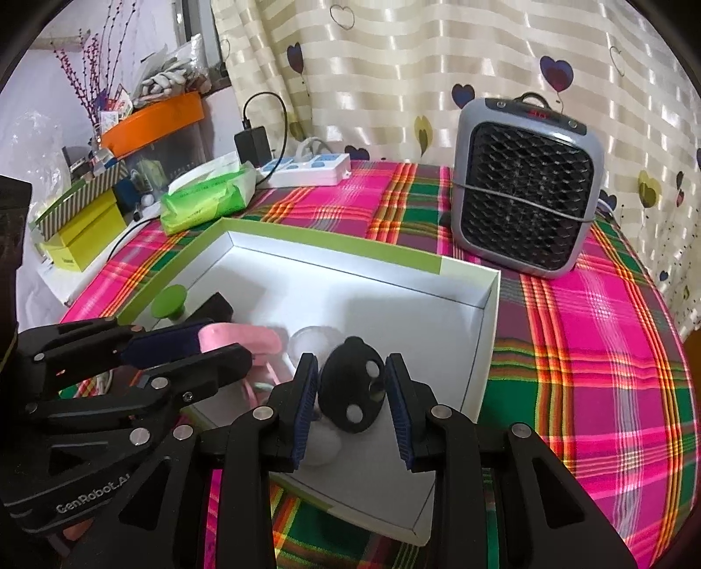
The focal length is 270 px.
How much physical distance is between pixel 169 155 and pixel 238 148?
0.243 meters

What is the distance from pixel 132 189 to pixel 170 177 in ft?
0.413

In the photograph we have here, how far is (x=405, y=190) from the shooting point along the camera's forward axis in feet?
1.050

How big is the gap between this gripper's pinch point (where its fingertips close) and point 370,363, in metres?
0.010

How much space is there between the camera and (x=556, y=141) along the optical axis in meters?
0.113

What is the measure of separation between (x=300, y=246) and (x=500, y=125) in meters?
0.174

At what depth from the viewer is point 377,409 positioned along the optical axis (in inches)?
4.91

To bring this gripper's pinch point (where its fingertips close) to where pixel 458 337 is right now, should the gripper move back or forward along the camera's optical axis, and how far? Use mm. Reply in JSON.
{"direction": "forward", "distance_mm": 26}

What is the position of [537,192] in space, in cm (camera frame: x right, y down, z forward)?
(13.0, -6.9, 14.3)

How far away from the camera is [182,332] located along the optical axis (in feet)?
0.390

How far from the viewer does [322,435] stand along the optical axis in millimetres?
108

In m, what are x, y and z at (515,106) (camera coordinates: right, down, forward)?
(0.114, -0.128, 0.123)

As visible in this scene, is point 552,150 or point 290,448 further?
point 552,150

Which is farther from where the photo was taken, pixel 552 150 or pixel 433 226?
pixel 433 226

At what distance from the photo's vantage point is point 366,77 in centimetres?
33.0

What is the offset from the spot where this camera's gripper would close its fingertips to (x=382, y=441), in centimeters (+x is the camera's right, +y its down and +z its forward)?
(1.6, 3.7, -1.0)

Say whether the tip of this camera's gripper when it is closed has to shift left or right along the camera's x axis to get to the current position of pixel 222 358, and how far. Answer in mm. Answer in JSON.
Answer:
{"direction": "left", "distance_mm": 56}

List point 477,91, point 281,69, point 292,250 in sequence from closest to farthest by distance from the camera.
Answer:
point 292,250 < point 477,91 < point 281,69

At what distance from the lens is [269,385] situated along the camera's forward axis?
0.134 meters

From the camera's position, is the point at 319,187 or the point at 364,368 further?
the point at 319,187

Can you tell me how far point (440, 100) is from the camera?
12.37 inches

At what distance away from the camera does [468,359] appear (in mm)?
144

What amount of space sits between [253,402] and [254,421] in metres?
0.058

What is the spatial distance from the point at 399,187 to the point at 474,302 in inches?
8.66

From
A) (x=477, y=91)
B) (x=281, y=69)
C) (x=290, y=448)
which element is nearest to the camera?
(x=290, y=448)

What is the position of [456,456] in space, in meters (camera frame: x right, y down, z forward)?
(0.028, 0.042, 0.057)

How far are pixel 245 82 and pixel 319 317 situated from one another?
49.4 cm
